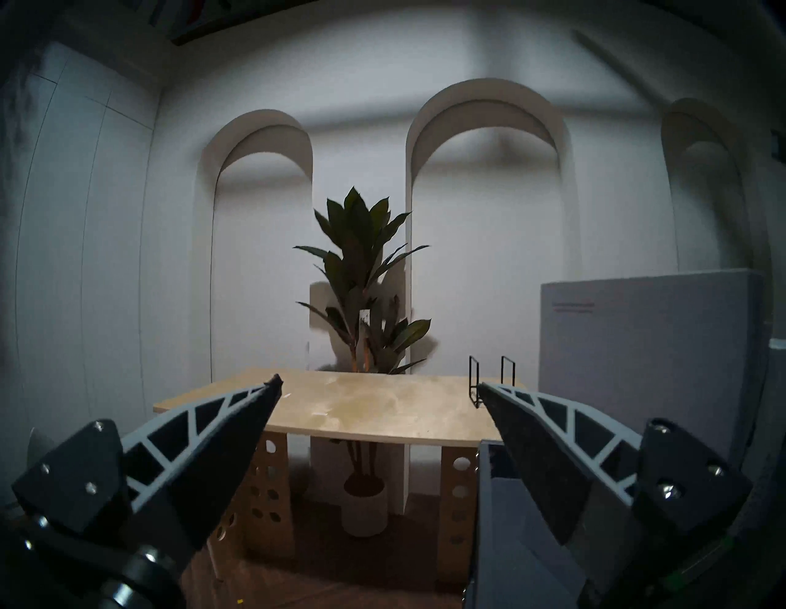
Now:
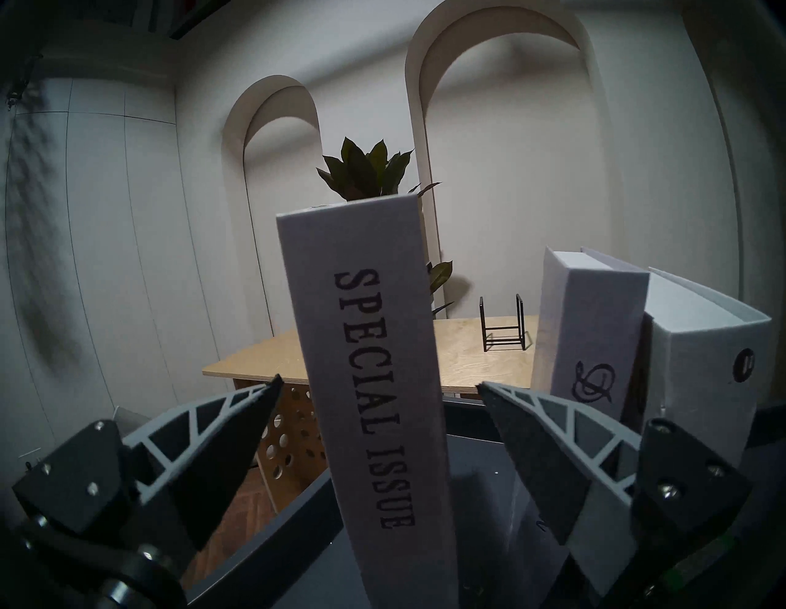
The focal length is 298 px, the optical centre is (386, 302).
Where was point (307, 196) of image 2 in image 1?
[282, 236]
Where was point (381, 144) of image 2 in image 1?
[385, 201]
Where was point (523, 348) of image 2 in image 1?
hidden
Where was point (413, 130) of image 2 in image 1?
[406, 194]
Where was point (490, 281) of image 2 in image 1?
[454, 342]
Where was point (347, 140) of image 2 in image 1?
[353, 190]
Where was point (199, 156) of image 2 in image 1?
[171, 169]
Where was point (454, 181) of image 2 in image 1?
[438, 247]
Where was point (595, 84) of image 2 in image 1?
[566, 181]
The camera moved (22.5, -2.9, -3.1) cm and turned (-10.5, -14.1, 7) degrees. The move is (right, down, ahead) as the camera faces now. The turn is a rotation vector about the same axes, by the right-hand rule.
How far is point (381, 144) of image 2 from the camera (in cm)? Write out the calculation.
In image 1: (385, 201)
Lens distortion: small
With the camera's turn undone = (385, 201) rotated by (10.5, 14.1, -7) degrees = (445, 128)
Disparity in x = 445 - 381 = 64 px
Pixels from centre = 445 - 386 = 59 px
Depth = (focal length * move right - pixels from centre * move ahead) / disparity = (298 * 22.5 - 59 * (-3.1)) / 64 = (6705 - (-182.9)) / 64 = 6887.9 / 64 = 107.6 cm
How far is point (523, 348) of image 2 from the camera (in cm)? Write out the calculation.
In image 1: hidden, so can't triangulate
Estimated depth ≈ 81.8 cm
